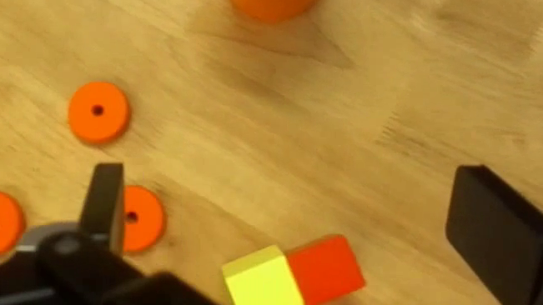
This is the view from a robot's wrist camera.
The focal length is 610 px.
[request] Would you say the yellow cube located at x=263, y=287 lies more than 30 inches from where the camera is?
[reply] nope
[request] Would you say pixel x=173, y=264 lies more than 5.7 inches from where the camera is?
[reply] yep
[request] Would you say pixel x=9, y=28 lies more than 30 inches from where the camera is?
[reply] nope
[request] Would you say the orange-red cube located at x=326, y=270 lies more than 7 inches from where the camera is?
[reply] yep
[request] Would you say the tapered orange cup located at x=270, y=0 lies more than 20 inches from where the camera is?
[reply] nope
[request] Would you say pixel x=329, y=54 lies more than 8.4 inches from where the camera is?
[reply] yep
